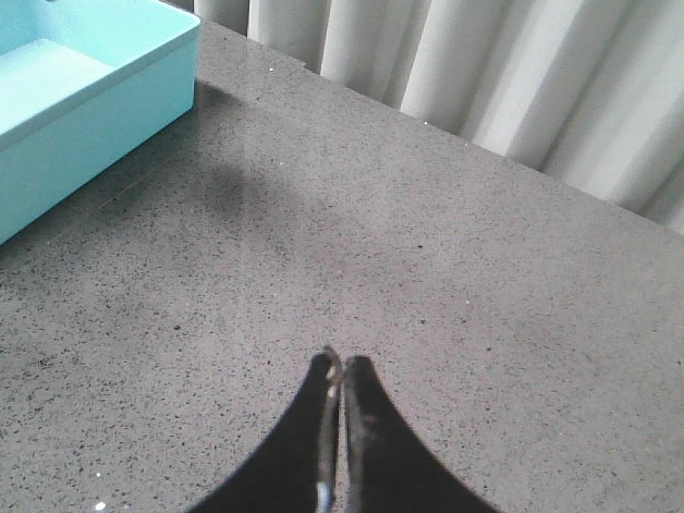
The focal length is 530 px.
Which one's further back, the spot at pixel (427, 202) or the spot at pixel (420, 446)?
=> spot at pixel (427, 202)
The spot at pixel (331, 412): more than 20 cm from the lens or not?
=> No
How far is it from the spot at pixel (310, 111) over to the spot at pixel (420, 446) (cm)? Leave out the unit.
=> 60.5
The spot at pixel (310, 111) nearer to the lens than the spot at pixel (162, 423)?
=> No
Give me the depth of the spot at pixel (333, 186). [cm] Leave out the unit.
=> 56.0
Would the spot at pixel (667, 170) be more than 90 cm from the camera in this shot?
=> No
